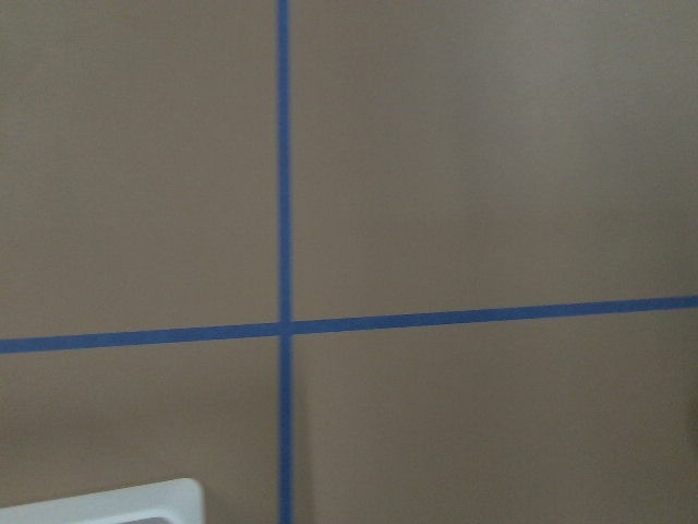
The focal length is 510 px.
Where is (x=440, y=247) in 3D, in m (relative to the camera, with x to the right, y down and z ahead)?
(0.073, -0.014, 0.410)

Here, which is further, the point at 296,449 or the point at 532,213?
the point at 532,213

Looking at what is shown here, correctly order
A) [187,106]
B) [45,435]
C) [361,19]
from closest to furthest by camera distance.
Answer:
1. [45,435]
2. [187,106]
3. [361,19]

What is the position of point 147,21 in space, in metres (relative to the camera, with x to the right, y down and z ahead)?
(-0.163, -0.197, 0.408)

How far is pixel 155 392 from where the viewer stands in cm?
36.9

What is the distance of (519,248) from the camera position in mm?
418

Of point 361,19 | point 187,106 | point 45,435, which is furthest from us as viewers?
point 361,19

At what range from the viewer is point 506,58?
441mm

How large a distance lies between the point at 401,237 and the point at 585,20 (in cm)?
26.6

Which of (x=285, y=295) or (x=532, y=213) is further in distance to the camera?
(x=532, y=213)

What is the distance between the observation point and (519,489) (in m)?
0.390

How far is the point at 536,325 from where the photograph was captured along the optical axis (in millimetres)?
410

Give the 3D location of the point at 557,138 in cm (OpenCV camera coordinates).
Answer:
(17.9, -10.9, 43.6)

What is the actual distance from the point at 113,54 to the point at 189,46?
0.059 metres

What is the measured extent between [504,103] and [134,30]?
31.0 cm

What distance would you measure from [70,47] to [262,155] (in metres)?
0.173

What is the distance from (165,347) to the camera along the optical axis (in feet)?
1.228

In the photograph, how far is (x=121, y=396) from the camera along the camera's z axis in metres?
0.366

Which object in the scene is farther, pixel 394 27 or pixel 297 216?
pixel 394 27

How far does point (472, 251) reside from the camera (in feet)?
1.355

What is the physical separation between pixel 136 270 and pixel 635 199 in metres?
0.414

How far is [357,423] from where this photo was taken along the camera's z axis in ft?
1.256

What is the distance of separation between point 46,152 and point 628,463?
515mm
